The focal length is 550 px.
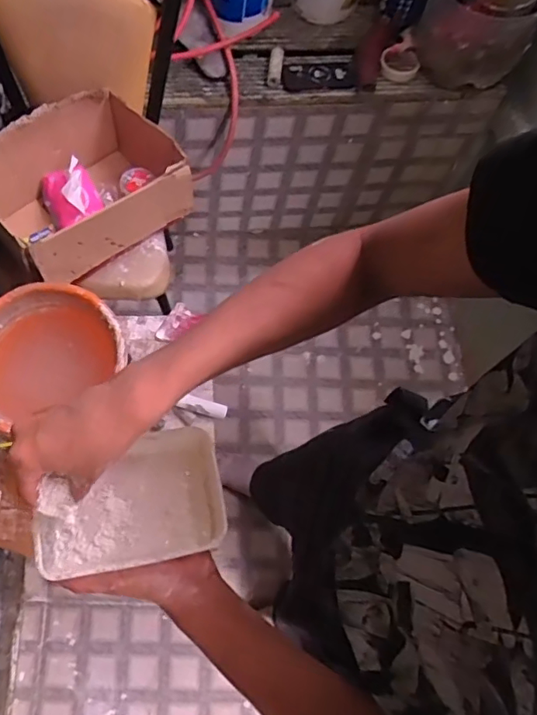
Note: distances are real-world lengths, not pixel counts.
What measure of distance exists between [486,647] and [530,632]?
1.29 inches

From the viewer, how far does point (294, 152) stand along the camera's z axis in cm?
148.8

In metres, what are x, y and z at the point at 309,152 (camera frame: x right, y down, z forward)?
(0.092, -0.551, 1.489)

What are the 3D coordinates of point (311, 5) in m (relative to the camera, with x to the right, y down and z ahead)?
(0.092, -0.880, 1.390)

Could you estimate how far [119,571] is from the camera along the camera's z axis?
46.2 centimetres

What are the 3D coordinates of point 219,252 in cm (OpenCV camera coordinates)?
(-17.2, -34.2, 174.8)

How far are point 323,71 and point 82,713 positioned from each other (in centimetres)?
162.4

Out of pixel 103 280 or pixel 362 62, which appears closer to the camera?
pixel 103 280

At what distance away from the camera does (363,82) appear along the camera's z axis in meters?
1.329

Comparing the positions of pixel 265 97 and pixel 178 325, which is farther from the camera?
pixel 265 97

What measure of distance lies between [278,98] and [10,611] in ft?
4.492

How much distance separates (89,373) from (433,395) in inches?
41.84

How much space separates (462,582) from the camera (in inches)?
14.31

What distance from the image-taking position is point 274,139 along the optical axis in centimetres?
142.9

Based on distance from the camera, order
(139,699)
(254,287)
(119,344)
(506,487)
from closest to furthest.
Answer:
(506,487) → (254,287) → (119,344) → (139,699)

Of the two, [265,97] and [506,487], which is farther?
[265,97]

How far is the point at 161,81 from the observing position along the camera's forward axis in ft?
3.771

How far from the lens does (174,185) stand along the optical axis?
1.039m

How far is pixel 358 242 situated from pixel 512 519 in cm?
22.8

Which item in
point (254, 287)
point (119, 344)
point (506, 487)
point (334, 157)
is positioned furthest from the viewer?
point (334, 157)

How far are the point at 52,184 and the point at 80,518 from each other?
84.7 cm

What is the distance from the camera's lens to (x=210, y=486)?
0.525 metres

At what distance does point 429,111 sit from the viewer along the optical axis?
1404 millimetres
